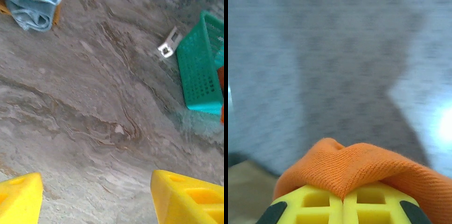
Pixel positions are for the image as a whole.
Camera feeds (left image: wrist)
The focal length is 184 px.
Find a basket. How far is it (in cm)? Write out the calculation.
Location: (198, 70)
Opposite edges: (188, 109), (219, 19)
Apparent size = √((219 - 188)² + (109 - 19)²) = 95 px
True size ≈ 23.8 cm
Distance from the camera = focal length × true size / apparent size = 184 × 23.8 / 95 = 46.1 cm
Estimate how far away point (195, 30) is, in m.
0.451
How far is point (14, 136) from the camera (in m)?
0.263
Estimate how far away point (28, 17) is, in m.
0.295
